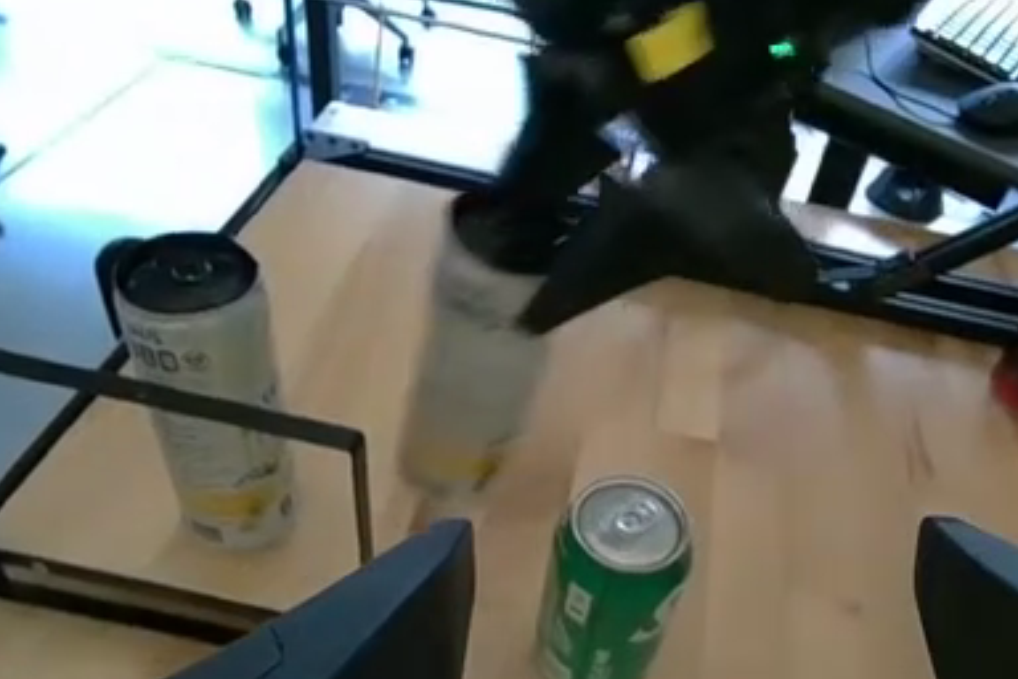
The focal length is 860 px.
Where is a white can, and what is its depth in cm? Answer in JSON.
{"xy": [205, 388], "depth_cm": 34.2}
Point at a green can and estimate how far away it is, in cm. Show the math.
Location: (619, 590)
Edge pixels: (548, 577), (675, 603)
Size in pixels = sqrt((675 - 548)^2 + (603 - 577)^2) = 130 px
True size: about 5.9 cm
Distance = focal length * true size / size in pixels = 860 * 5.9 / 130 = 39.0 cm
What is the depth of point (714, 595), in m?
0.52
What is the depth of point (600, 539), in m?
0.38
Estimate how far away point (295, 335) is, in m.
0.55
